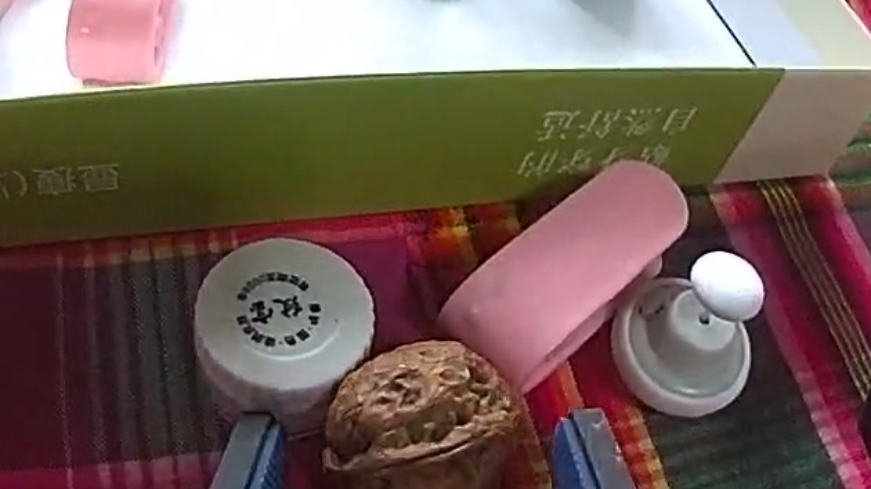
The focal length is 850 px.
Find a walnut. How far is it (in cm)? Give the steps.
Pixel: (422, 423)
Opposite edges: (326, 419), (500, 464)
Size in the image = sqrt((500 - 326)^2 + (464 - 419)^2) = 180 px
Real size: about 2.4 cm
Distance = focal length * real size / size in the image = 850 * 2.4 / 180 = 11.3 cm
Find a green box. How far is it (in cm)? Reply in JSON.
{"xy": [331, 93], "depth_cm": 12.8}
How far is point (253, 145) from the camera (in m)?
0.133
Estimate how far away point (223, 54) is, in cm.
17.8
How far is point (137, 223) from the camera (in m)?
0.141
